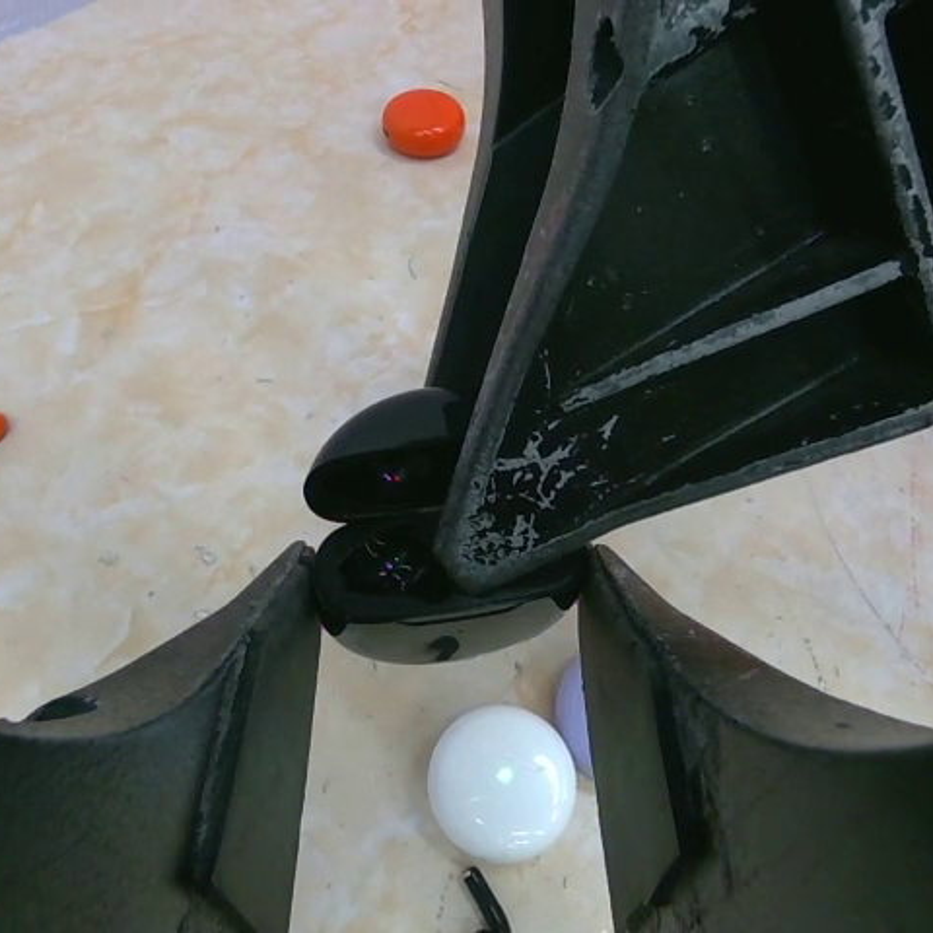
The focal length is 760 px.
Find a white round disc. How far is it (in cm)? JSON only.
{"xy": [502, 782], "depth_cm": 24.4}
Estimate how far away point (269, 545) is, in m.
0.309
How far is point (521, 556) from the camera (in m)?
0.121
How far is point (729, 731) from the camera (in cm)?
6.5
